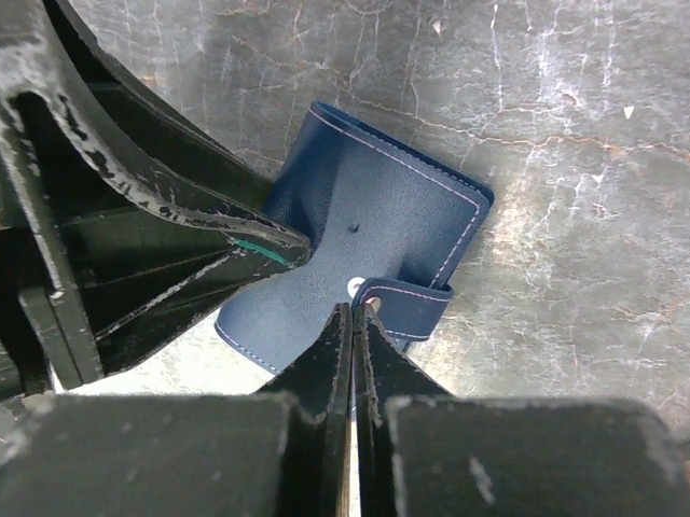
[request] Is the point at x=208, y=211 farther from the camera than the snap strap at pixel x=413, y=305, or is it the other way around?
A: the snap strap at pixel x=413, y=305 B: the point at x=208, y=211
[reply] A
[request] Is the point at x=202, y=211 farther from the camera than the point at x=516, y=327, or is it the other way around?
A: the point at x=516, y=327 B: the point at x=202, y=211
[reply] A
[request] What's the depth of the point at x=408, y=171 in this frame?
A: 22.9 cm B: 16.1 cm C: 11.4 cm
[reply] B
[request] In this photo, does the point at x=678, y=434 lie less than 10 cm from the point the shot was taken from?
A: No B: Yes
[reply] A
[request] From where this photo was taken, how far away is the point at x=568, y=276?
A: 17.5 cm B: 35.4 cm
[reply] A
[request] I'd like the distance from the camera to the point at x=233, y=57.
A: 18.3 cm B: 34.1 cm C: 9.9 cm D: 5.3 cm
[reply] A
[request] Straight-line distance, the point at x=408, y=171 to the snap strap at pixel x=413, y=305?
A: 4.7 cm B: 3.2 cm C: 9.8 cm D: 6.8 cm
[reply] A
